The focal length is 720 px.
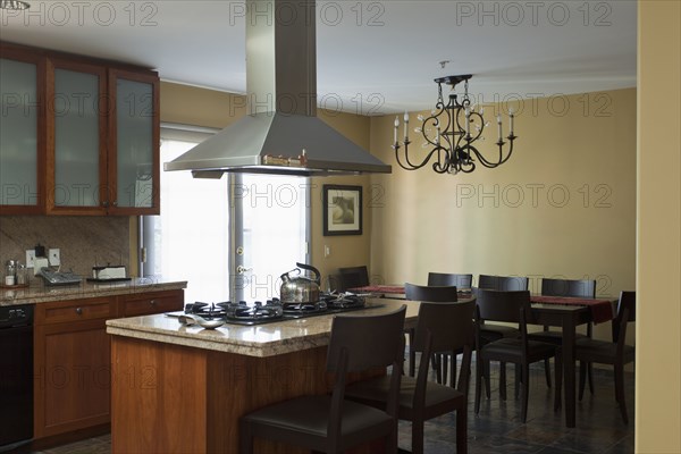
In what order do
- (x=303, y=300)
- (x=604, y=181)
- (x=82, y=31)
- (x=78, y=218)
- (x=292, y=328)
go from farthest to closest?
(x=604, y=181) > (x=78, y=218) > (x=82, y=31) > (x=303, y=300) > (x=292, y=328)

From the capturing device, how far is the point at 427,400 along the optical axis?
325 centimetres

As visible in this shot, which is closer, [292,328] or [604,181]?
[292,328]

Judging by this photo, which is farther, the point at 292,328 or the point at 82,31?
the point at 82,31

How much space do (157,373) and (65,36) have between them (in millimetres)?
2555

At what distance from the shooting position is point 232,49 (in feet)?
16.2

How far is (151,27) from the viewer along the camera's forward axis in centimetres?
438

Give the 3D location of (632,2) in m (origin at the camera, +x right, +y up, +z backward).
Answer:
(1.57, 1.20, -3.88)

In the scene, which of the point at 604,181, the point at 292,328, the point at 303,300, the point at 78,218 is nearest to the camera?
the point at 292,328

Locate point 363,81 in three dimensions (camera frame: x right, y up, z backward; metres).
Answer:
(0.20, 1.23, -6.10)

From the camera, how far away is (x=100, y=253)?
17.8 feet

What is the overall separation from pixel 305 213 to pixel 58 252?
2.77 meters

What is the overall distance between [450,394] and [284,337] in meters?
0.96

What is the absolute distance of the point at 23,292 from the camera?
173 inches

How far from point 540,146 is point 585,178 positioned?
53cm

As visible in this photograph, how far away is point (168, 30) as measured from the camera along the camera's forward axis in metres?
4.43

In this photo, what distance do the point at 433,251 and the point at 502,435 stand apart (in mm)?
3246

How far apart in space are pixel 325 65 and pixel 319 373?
2.76 m

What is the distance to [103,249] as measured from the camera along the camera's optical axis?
5438mm

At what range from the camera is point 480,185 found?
7.34 metres

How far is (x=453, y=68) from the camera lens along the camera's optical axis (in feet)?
18.2

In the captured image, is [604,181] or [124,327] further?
[604,181]

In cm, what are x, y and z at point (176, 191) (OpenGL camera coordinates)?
(-137, 30, -604)
